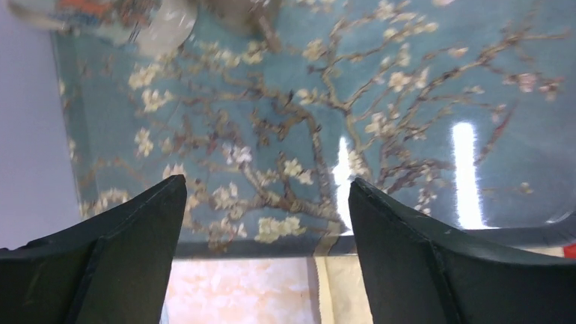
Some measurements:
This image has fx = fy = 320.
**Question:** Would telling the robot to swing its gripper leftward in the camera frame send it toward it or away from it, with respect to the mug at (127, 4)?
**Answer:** toward it

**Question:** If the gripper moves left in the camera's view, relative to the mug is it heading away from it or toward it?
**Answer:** toward it

